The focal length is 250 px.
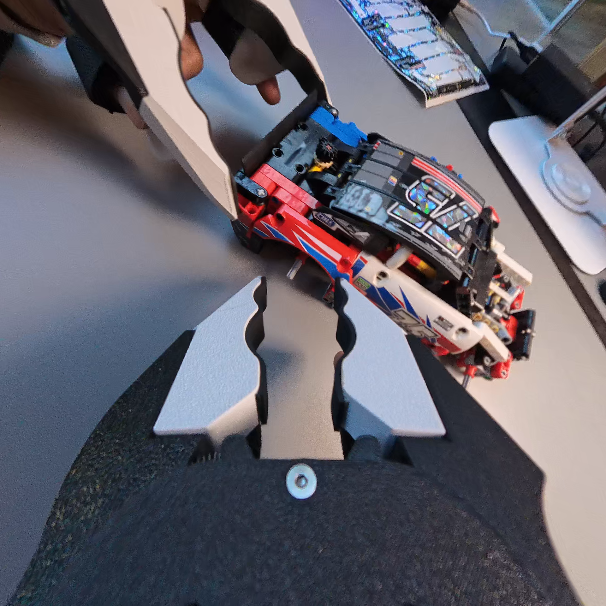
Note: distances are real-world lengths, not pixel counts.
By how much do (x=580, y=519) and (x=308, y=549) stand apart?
0.976 ft

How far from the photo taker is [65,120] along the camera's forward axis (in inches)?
6.83

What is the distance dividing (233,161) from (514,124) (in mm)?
394

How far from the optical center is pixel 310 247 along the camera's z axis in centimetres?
15.3

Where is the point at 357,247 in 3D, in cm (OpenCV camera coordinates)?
(3.3, -3.4, 15.3)

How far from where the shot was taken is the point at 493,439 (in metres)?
0.060

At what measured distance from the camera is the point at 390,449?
6.6 cm

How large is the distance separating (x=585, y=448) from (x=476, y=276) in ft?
0.697

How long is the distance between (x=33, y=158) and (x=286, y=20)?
0.586ft

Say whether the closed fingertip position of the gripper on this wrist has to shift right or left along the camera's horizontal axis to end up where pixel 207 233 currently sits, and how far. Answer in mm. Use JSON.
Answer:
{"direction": "left", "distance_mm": 68}

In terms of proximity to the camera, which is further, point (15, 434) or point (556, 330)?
point (556, 330)

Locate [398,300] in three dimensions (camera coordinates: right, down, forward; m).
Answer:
(0.061, -0.002, 0.162)

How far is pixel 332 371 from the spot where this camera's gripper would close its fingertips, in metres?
0.070

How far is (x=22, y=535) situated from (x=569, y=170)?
601mm

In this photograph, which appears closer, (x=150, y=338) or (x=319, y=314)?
(x=150, y=338)

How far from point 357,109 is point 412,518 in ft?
1.079

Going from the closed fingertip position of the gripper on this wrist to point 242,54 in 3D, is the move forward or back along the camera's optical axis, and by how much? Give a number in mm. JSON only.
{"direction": "forward", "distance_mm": 23}

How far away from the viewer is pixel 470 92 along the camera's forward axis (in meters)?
0.342

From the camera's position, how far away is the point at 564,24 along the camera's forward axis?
2.610 metres

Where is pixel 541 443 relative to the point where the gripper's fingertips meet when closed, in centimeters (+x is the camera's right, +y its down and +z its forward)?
(19.7, 13.1, 5.7)

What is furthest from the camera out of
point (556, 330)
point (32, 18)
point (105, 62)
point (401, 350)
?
point (556, 330)

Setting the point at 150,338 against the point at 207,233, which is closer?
the point at 150,338

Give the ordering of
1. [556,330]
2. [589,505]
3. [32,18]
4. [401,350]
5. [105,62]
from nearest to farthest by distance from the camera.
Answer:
[401,350] → [105,62] → [32,18] → [589,505] → [556,330]

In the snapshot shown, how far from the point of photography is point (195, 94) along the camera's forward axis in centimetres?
21.1

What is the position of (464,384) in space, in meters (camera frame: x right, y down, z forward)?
(0.129, 0.065, 0.203)

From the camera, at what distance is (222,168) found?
135 millimetres

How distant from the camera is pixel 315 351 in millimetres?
179
